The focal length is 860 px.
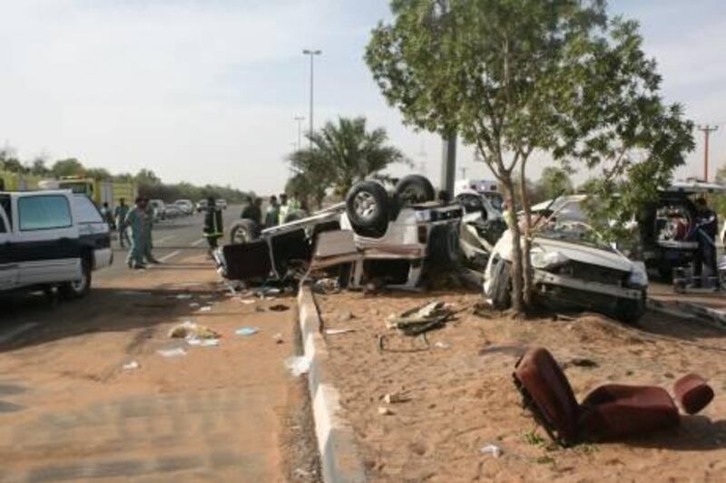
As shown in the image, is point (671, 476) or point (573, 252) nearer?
point (671, 476)

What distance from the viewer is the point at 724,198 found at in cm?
3384

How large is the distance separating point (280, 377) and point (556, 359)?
2.54 metres

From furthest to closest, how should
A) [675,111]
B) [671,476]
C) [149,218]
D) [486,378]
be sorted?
[149,218] > [675,111] > [486,378] > [671,476]

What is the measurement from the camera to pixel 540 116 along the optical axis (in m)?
9.22

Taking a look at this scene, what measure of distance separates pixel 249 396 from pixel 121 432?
1.38 metres

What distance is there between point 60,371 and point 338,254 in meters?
5.83

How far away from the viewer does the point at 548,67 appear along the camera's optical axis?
930 centimetres

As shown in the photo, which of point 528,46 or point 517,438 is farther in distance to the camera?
point 528,46

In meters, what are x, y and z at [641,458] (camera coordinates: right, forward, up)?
(1.55, 4.79, -1.21)

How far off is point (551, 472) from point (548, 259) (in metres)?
5.46

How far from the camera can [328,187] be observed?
40.3 m

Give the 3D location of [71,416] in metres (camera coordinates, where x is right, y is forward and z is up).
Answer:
(-2.24, 6.60, -1.34)

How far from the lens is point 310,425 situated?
252 inches

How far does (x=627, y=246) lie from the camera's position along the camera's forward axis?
34.4 feet

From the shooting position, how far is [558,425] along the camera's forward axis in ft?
16.7

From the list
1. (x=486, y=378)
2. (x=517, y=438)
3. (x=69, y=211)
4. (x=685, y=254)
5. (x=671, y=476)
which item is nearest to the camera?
(x=671, y=476)

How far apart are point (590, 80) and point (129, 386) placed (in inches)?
213

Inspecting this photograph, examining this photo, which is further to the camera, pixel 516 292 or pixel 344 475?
pixel 516 292

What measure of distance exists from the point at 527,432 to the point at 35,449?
325cm

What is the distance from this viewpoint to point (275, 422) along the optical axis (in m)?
6.49

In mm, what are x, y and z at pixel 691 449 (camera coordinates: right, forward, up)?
(1882, 4938, -1192)

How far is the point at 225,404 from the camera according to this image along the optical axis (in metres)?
7.00
